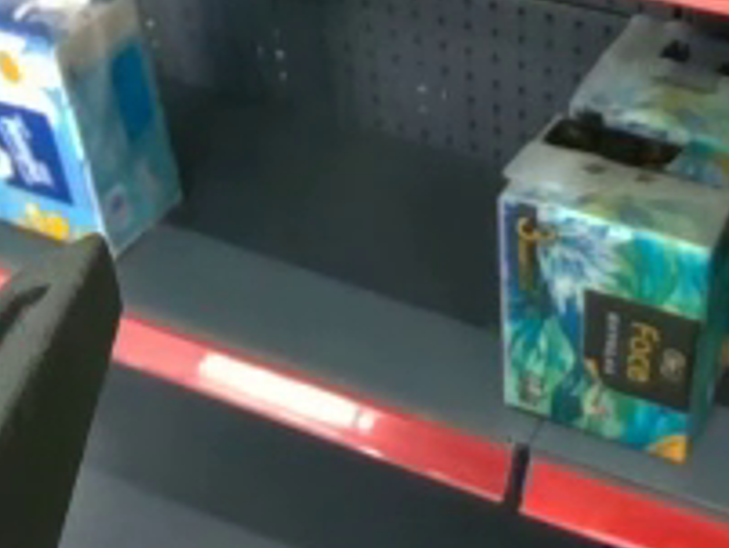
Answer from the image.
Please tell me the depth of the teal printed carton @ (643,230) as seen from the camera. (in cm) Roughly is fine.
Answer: 66
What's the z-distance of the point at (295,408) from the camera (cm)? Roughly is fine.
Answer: 86
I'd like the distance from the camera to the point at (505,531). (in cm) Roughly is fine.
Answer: 117
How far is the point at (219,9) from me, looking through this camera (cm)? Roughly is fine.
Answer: 106
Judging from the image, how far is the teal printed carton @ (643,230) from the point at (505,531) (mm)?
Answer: 582
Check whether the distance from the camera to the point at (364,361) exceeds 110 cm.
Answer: No
